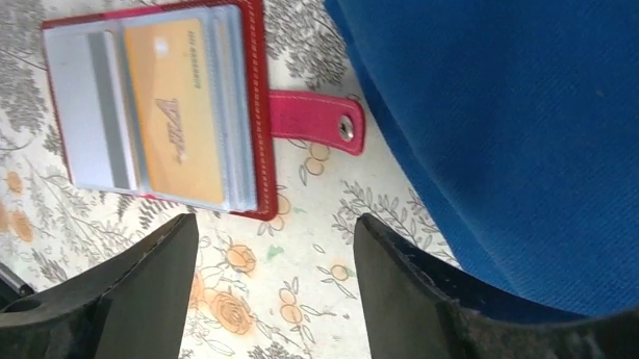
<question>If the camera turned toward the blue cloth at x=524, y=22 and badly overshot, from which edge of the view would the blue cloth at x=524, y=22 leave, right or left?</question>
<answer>left</answer>
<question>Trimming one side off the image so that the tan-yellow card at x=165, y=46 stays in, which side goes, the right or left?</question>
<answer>right</answer>
